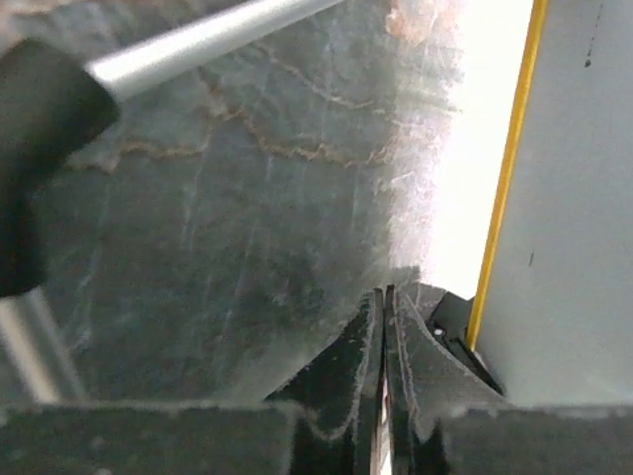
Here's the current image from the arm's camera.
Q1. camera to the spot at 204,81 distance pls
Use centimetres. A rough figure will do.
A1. ~8 cm

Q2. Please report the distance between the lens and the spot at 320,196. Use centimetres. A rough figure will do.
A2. ~13 cm

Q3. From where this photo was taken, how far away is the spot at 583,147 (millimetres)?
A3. ~135 mm

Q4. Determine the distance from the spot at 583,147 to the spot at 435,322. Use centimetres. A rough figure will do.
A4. ~12 cm

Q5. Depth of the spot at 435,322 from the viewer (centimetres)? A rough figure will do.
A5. ~24 cm

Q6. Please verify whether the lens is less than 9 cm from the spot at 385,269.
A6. no

